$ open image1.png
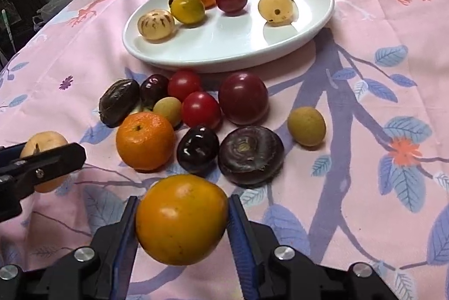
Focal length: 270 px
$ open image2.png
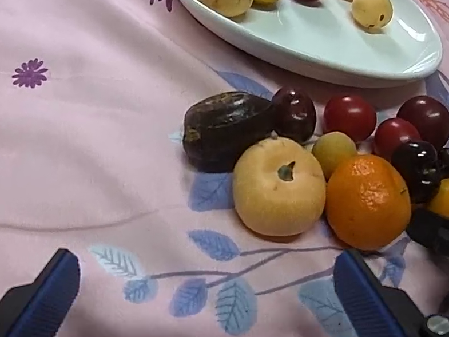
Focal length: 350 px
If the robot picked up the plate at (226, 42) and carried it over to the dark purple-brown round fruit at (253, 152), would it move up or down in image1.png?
Down
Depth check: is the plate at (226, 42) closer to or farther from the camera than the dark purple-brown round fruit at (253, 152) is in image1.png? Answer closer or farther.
Farther
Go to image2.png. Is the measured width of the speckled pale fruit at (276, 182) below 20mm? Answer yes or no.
No
